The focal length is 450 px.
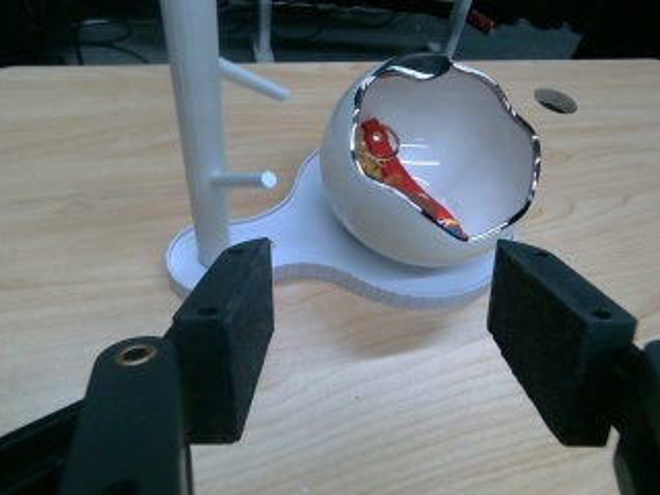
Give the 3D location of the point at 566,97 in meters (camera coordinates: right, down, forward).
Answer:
(0.269, -0.171, 0.502)

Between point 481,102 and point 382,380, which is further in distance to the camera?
point 481,102

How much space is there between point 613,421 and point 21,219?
0.336 m

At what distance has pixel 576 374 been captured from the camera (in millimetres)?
71

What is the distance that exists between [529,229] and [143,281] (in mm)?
287

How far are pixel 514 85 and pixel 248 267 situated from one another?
1.667 feet

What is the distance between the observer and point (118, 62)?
1.526 meters

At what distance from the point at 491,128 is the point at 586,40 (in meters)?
1.381

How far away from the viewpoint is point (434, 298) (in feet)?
0.933

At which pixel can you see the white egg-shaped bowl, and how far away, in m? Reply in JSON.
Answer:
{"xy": [438, 176], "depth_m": 0.328}

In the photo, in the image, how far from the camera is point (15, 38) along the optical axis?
49.12 inches

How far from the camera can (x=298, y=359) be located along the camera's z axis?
259mm

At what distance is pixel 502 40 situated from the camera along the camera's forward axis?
6.953ft

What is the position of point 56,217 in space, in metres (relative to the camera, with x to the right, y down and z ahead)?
(-0.181, -0.020, 0.299)

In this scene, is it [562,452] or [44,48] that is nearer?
[562,452]

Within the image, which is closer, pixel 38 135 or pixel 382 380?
pixel 382 380

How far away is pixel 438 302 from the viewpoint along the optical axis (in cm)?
28.8

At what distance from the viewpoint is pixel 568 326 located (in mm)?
73
